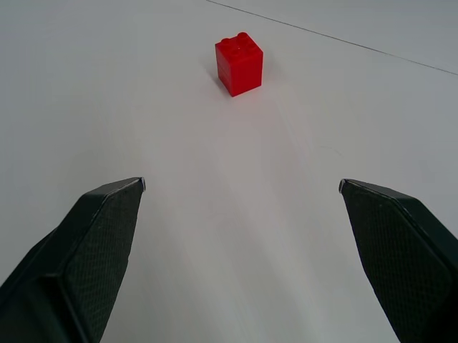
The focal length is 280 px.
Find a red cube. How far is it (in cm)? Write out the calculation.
Position in the image: (239, 56)
Endpoints: (230, 38), (250, 89)
Span in the image = √((250 − 230)² + (89 − 38)²) = 55 px
True span ≈ 4.8 cm
Depth = focal length × true span ÷ span in the image = 280 × 4.8 ÷ 55 = 24.4 cm
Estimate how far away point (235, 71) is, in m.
0.244
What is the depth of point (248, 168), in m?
0.227
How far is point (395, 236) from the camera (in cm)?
6.9
